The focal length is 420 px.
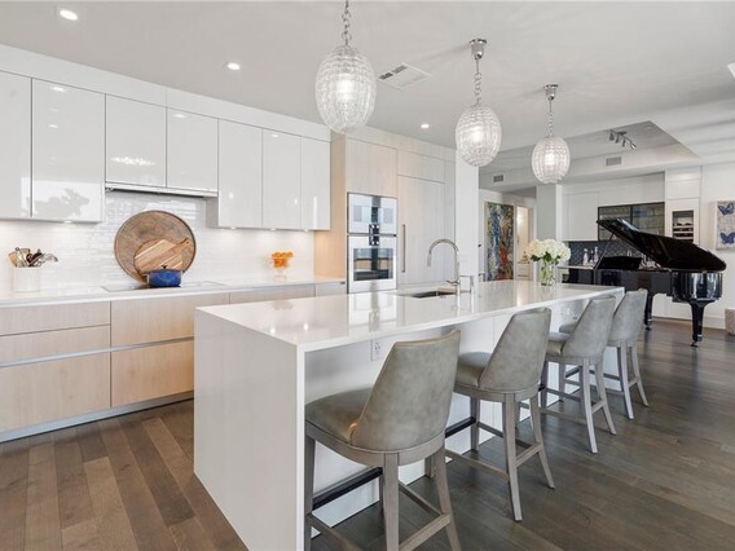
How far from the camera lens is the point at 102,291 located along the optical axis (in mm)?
3049

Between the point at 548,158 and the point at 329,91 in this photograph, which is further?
the point at 548,158

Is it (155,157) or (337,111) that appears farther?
(155,157)

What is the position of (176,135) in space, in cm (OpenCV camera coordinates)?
(-165, -121, 359)

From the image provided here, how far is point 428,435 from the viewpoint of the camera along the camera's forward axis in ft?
4.86

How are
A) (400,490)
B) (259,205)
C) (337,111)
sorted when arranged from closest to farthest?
(400,490) < (337,111) < (259,205)

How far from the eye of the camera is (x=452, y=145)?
551 centimetres

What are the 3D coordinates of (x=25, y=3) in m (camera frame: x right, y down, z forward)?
(-1.95, -1.55, 2.37)

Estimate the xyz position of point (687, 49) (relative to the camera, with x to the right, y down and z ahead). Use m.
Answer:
(2.22, -1.56, 2.88)

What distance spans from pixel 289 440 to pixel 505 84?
131 inches

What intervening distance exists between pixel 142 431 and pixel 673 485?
3239 mm

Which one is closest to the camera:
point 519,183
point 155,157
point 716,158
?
point 155,157

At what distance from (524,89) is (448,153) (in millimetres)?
2040

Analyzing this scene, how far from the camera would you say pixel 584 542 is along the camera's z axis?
1775 millimetres

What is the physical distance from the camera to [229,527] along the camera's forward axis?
1877 mm

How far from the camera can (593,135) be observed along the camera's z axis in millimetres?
5813

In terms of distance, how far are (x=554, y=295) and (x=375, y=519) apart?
1.89m

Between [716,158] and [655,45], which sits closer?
[655,45]

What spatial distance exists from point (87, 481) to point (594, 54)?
4.18 meters

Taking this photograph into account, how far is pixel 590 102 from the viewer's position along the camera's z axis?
392 centimetres

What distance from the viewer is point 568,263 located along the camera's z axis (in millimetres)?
8523

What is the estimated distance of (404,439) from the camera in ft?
4.61

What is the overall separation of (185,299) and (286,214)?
1.43 m
